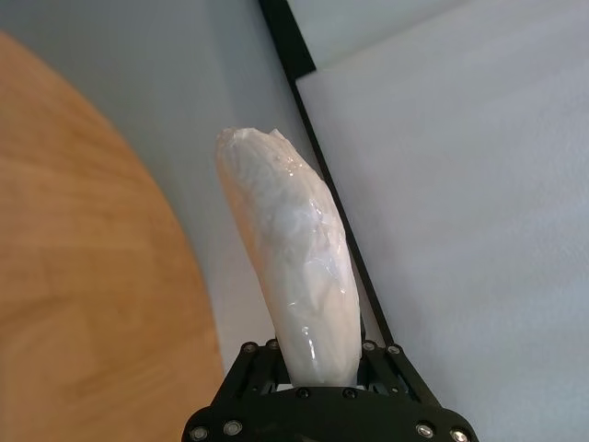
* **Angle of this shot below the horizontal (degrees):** 10
